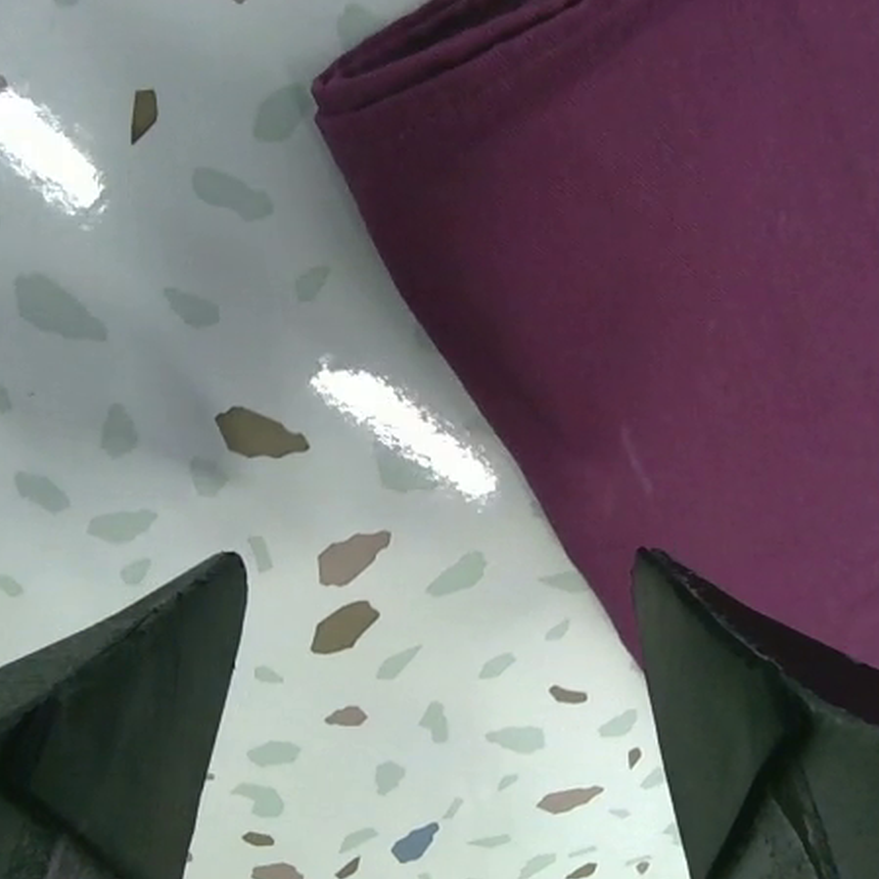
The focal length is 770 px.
[request] Along the gripper's pointing direction, would the cloth at pixel 725,222 lie beyond a 30 millimeters advance? Yes or no?
[reply] yes
[request] Which way is the cloth at pixel 725,222 from the gripper, left or right? Tell me briefly.
[reply] Measured against the claw, the cloth at pixel 725,222 lies right.
